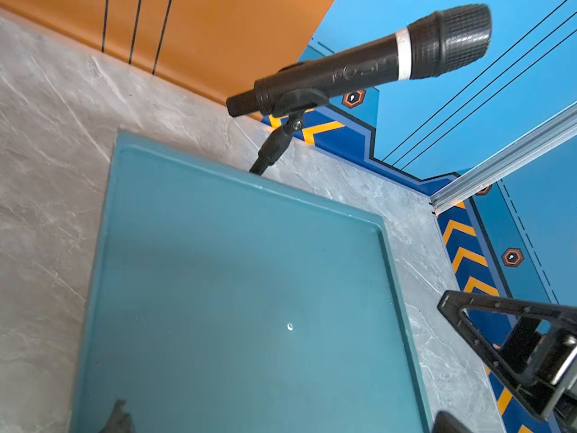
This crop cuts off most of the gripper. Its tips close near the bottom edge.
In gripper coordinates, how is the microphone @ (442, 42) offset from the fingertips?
right by 12.2 centimeters; up by 12.1 centimeters; forward by 22.0 centimeters
